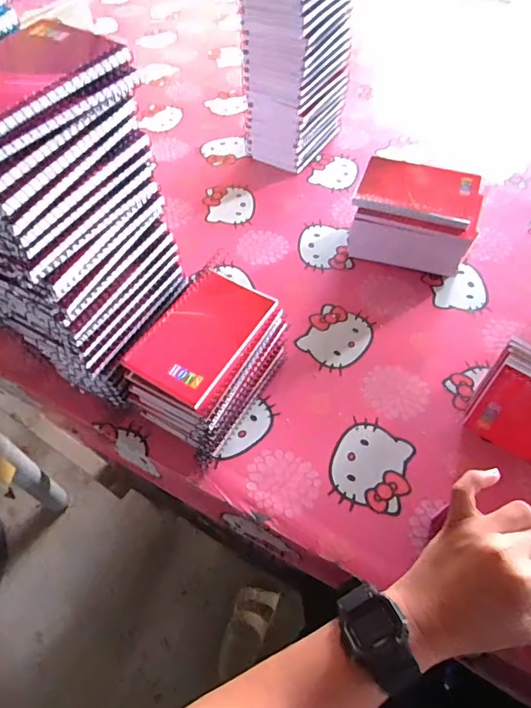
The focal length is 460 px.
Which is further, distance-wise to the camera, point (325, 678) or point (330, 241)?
point (330, 241)

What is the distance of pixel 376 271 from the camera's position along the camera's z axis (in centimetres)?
57.9

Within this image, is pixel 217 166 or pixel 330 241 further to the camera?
pixel 217 166

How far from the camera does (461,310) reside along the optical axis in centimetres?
53.7

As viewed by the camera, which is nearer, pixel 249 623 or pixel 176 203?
pixel 176 203

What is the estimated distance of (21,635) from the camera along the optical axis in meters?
1.076

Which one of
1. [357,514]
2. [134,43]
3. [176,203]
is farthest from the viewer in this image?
[134,43]

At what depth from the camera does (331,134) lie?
724 millimetres

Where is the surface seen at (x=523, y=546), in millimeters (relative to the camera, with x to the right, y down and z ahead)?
(167, 124, 300)

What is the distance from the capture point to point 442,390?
478mm

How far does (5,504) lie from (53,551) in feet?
0.624

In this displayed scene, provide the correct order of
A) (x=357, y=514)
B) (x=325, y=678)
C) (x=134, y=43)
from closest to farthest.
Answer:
(x=325, y=678), (x=357, y=514), (x=134, y=43)

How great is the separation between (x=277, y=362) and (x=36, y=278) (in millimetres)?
245

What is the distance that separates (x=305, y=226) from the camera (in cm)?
62.3

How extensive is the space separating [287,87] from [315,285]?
26.6 cm

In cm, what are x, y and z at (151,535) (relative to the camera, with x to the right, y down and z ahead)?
(-30.3, 48.4, 123.6)

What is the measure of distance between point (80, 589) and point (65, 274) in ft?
3.578

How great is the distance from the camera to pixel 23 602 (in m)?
1.121

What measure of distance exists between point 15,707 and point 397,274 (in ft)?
3.773

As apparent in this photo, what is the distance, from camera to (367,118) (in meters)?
0.790

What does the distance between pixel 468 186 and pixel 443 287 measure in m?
0.116

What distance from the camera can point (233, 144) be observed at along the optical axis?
731 millimetres

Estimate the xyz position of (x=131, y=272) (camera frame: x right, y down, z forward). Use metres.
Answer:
(-0.115, -0.070, 0.396)
